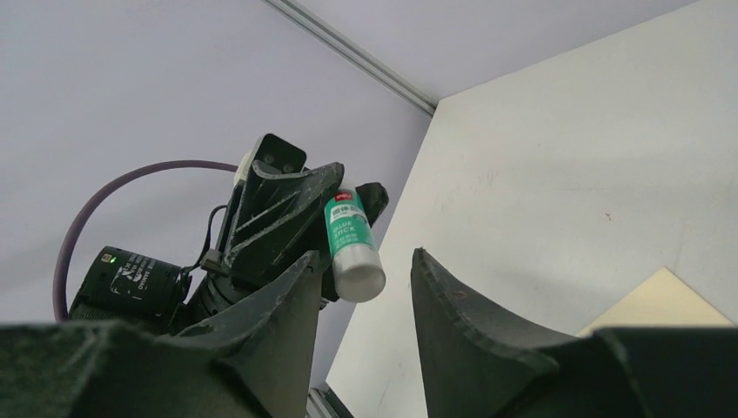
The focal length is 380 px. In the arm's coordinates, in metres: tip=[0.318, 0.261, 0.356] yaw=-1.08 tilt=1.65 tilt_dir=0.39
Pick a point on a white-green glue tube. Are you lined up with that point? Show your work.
White-green glue tube: pixel (353, 244)
Where the gripper would land if lowered vertically: (366, 257)
Gap right in the image ≈ -0.001 m
Gap up in the image ≈ 0.005 m
Image right, in the arm's axes = (cos(yaw), sin(yaw)) = (cos(-1.08), sin(-1.08)) = (0.471, -0.882)
Image up, in the arm's axes = (-sin(yaw), cos(yaw)) = (0.882, 0.471)
Move = gap right × image right + gap up × image up = -0.001 × (0.471, -0.882) + 0.005 × (0.882, 0.471) = (0.004, 0.003) m
Target = tip + move = (0.318, 0.261) + (0.004, 0.003) = (0.322, 0.264) m
Distance to move = √(0.004² + 0.003²) = 0.005 m
Lined up (within 0.02 m)? 0.005 < 0.02, so yes
